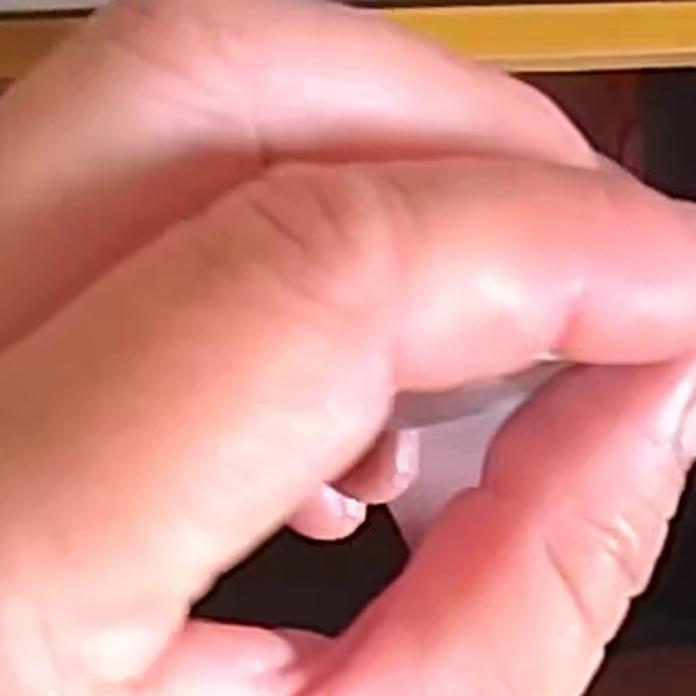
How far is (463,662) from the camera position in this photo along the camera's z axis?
115 mm

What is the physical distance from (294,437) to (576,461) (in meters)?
0.033

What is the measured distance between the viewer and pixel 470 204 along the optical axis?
9.7 cm

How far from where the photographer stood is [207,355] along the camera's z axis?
8.8 centimetres

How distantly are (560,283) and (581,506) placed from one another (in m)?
0.024

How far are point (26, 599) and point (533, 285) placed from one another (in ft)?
0.137

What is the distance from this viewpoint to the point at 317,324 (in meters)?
0.089

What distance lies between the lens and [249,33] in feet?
0.335

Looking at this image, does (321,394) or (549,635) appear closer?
(321,394)

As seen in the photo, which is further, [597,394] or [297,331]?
[597,394]

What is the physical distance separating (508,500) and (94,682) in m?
0.040

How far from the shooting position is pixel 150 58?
99mm

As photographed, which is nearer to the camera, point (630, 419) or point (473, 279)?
point (473, 279)

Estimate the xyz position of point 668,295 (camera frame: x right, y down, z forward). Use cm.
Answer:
(2.5, -0.4, 10.5)

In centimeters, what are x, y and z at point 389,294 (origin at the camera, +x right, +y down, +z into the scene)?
(0.3, -0.4, 9.1)

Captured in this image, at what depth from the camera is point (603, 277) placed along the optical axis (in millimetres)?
102

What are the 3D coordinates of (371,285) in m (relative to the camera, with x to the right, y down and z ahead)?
(0.002, -0.004, 0.091)

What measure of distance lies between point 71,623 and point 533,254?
42mm

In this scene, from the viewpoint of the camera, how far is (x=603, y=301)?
0.102 meters

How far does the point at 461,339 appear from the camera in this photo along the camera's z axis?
0.316ft
